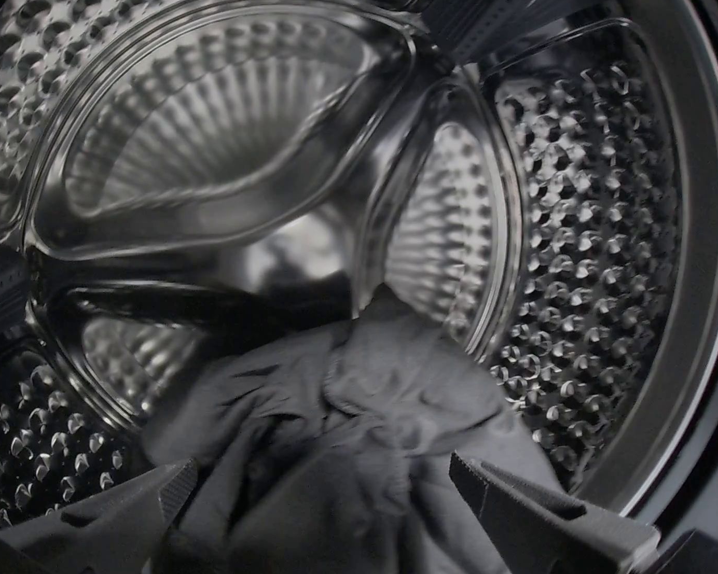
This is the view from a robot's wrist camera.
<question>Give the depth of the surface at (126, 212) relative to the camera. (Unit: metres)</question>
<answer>0.154 metres.</answer>
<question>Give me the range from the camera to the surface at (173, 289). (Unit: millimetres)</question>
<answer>170 millimetres.</answer>
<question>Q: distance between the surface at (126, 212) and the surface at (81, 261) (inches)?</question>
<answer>2.3 inches.</answer>
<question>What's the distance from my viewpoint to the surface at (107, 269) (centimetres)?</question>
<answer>15.4 centimetres.</answer>
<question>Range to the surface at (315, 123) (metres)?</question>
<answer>0.188 metres.</answer>
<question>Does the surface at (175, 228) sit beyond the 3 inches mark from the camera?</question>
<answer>Yes.</answer>
